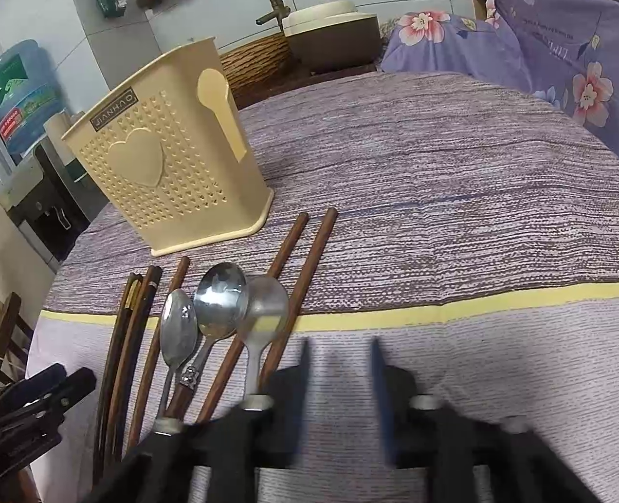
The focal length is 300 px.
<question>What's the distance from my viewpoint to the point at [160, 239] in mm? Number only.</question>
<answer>263</answer>
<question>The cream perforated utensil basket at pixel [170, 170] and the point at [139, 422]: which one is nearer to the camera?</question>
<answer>point at [139, 422]</answer>
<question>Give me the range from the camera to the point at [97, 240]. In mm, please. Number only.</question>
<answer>388</answer>
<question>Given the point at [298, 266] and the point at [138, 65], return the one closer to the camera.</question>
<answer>point at [298, 266]</answer>
